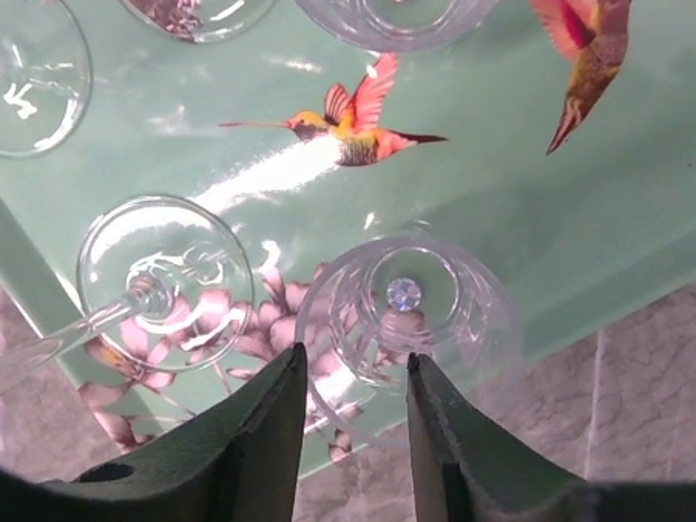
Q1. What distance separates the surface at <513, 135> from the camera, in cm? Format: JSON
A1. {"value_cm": 22.1}

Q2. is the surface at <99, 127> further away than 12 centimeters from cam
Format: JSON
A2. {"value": true}

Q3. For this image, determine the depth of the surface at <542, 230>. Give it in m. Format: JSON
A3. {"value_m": 0.226}

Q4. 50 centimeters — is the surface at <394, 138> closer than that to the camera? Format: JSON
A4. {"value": true}

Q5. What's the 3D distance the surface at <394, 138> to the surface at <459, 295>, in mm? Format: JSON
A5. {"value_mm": 65}

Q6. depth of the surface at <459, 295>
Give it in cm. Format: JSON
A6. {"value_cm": 23.5}

